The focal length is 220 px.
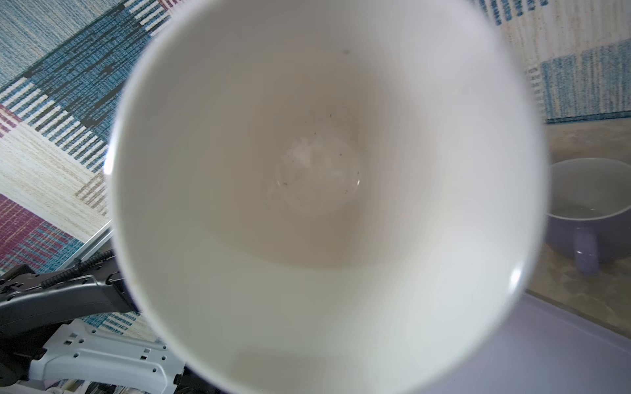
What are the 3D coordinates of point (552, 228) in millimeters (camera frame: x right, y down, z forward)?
(278, 37, 255)

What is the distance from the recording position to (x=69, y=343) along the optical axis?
330 millimetres

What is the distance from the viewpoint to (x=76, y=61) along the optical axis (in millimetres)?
508

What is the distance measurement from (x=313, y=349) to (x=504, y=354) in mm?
323

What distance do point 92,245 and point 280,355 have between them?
2.450 feet

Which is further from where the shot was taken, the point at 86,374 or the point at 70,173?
the point at 70,173

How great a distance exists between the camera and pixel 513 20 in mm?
381

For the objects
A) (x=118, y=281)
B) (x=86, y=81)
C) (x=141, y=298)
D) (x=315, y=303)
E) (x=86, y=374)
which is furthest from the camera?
(x=86, y=81)

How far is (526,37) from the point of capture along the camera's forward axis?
385mm

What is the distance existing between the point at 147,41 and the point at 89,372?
0.657 meters

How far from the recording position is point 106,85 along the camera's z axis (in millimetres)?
537

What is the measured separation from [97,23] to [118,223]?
746 millimetres

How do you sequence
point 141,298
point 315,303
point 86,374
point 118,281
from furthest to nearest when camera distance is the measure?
1. point 86,374
2. point 118,281
3. point 315,303
4. point 141,298

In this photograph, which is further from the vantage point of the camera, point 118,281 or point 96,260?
point 96,260

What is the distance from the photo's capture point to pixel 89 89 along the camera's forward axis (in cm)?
52.4

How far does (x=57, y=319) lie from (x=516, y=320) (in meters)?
0.563

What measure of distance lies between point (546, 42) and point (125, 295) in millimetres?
712

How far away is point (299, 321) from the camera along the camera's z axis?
0.244 feet

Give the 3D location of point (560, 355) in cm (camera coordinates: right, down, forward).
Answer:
(26.1, 15.9, 23.2)

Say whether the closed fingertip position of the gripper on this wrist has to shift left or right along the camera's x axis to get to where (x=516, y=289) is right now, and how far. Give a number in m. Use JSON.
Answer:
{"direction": "right", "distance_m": 0.046}

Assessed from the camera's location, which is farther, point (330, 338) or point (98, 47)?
point (98, 47)

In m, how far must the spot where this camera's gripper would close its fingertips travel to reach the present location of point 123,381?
0.437

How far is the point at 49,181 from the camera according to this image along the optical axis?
0.517 metres

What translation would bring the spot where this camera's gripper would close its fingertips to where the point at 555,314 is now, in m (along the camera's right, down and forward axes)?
(0.279, 0.078, 0.157)

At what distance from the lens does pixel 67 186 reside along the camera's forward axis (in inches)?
20.95

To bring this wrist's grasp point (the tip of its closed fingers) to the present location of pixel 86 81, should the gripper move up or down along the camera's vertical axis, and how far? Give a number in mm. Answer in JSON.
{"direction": "up", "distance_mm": 298}

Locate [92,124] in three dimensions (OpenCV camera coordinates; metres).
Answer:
(-0.531, -0.159, 0.536)
